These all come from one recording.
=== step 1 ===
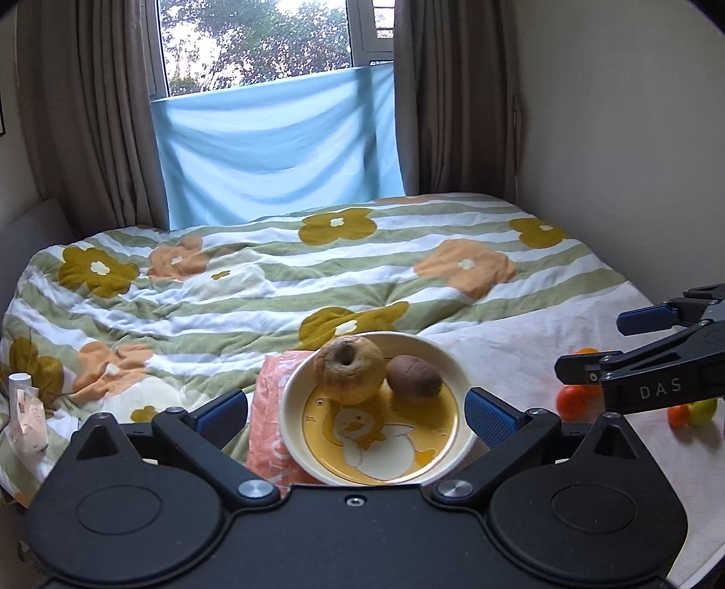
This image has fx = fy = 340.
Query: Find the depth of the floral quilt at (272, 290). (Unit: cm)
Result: The distance from the camera to the floral quilt at (272, 290) is 90 cm.
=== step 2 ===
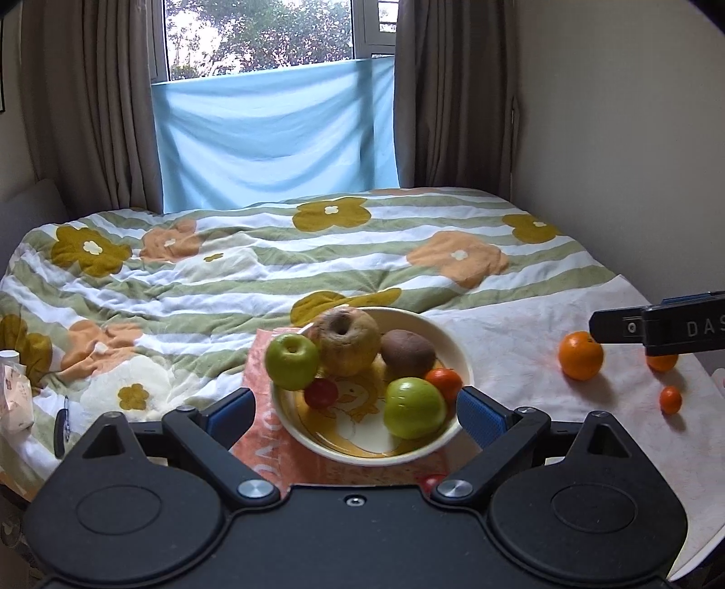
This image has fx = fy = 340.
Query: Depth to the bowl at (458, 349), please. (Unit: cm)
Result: From the lens, the bowl at (458, 349) is about 34 cm away.
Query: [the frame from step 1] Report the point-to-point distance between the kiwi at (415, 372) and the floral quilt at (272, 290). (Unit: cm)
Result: The segment joining the kiwi at (415, 372) and the floral quilt at (272, 290) has a length of 65 cm.
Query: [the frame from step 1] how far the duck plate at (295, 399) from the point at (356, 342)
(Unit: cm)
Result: The duck plate at (295, 399) and the point at (356, 342) are 9 cm apart.
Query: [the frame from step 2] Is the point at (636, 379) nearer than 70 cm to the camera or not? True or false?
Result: true
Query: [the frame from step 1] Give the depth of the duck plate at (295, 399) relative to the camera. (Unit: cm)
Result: The camera depth at the duck plate at (295, 399) is 35 cm.
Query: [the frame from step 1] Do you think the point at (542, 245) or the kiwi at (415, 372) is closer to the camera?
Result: Of the point at (542, 245) and the kiwi at (415, 372), the camera is closer to the kiwi at (415, 372).
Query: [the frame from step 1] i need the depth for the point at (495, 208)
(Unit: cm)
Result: Looking through the camera, the point at (495, 208) is about 124 cm away.
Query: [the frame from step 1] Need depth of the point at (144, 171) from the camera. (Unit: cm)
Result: The image puts the point at (144, 171) at a depth of 118 cm.
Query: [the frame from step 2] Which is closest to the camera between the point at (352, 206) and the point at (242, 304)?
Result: Weighing the point at (352, 206) against the point at (242, 304) for camera distance, the nearer is the point at (242, 304).
